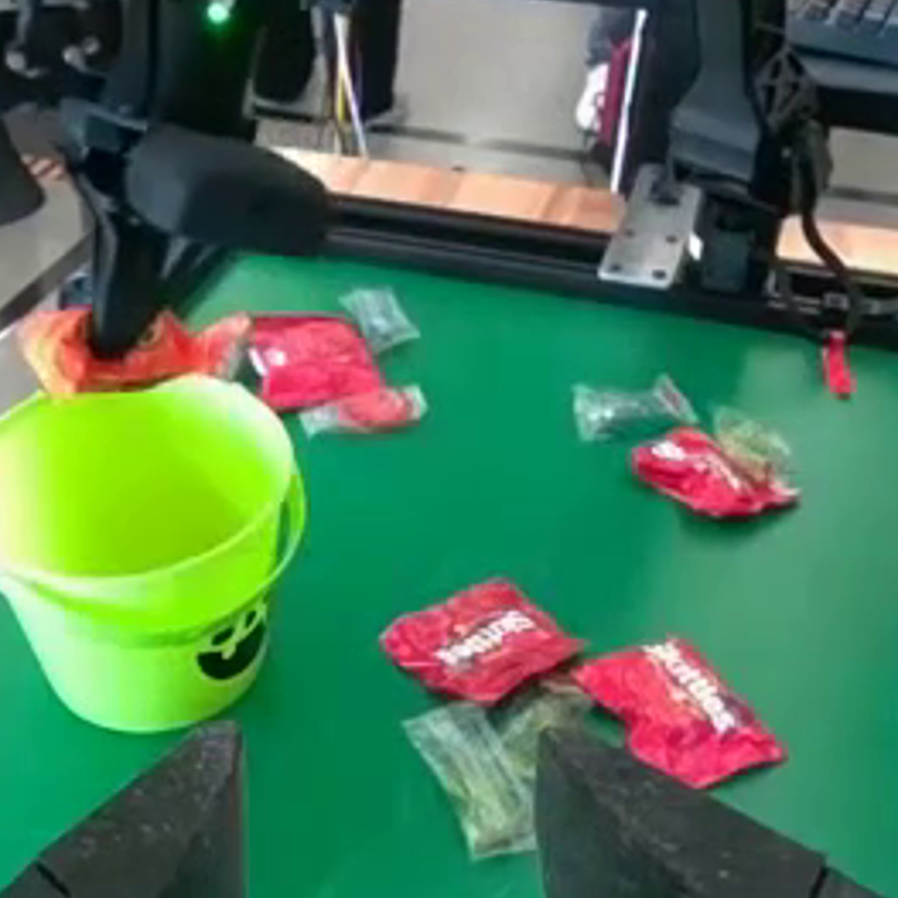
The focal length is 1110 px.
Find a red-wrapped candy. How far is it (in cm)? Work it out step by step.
Position in the image: (698, 735)
Edges: (618, 652), (732, 774)
Span in the image = √((732 - 618)² + (774 - 652)²) = 167 px
Real span ≈ 7.5 cm
Distance from the camera = focal length · real span / span in the image = 1110 · 7.5 / 167 = 49.9 cm
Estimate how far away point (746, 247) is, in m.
0.728
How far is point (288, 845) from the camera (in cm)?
47.6
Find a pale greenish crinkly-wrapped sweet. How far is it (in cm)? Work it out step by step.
Position in the image: (455, 739)
Edges: (442, 707), (519, 852)
Span in the image = √((519 - 442)² + (852 - 707)²) = 164 px
Real span ≈ 7.5 cm
Distance from the camera = focal length · real span / span in the image = 1110 · 7.5 / 164 = 50.8 cm
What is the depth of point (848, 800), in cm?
47.9
